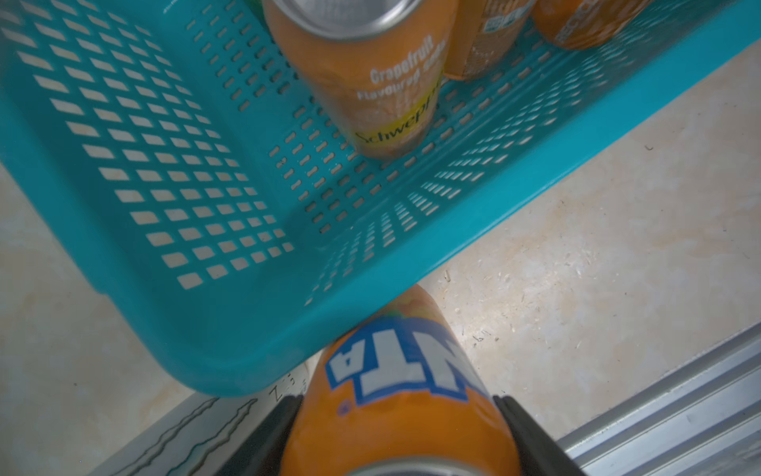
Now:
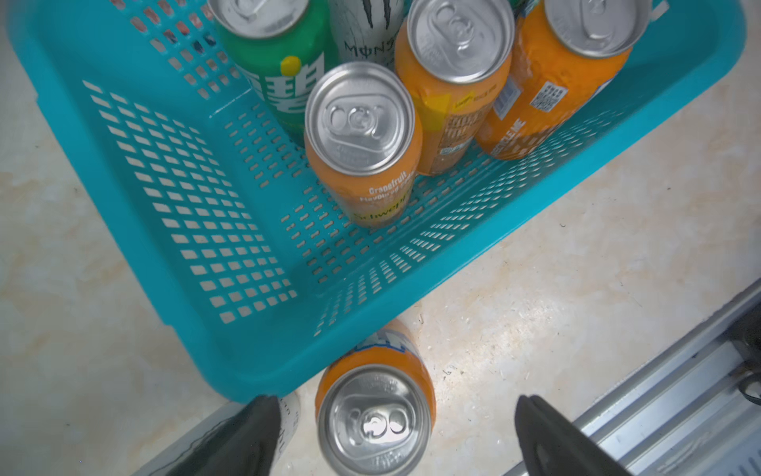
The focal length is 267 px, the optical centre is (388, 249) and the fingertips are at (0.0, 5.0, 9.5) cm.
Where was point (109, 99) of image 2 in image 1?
out of view
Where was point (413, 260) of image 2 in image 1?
[440, 198]
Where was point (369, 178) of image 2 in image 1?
[368, 45]
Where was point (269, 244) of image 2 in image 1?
[255, 185]
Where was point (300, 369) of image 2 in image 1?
[287, 349]
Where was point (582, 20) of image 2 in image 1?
out of view
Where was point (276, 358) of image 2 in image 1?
[255, 335]
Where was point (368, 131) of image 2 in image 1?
out of view
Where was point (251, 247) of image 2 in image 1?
[230, 189]
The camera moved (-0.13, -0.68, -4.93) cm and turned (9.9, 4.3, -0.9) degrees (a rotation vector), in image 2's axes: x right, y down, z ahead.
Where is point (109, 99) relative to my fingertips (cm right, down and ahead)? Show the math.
Match in image 1: out of view, so can't triangulate
Estimated depth ~ 16.8 cm
Right of the camera ~ -17.6 cm
Down from the camera ~ -8.9 cm
From the fingertips = (right, down, depth) - fingertips = (-17.6, -8.9, 16.8) - (0.0, 5.0, 9.5) = (-17.6, -13.9, 7.3) cm
Between the fingers? no
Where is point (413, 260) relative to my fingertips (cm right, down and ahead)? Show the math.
Match in image 1: (440, 198)
Lens distortion: small, but non-square pixels can throw off triangulation
Estimated depth ~ 15.9 cm
Right of the camera = (x - centre x) * depth / focal length = (413 - 388) * 15.9 / 267 = 1.5 cm
Down from the camera = (y - centre y) * depth / focal length = (260 - 249) * 15.9 / 267 = 0.7 cm
From the fingertips = (right, down, depth) - fingertips = (1.5, 0.7, 15.9) - (0.0, 5.0, 9.5) = (1.5, -4.3, 6.4) cm
Between the fingers? no
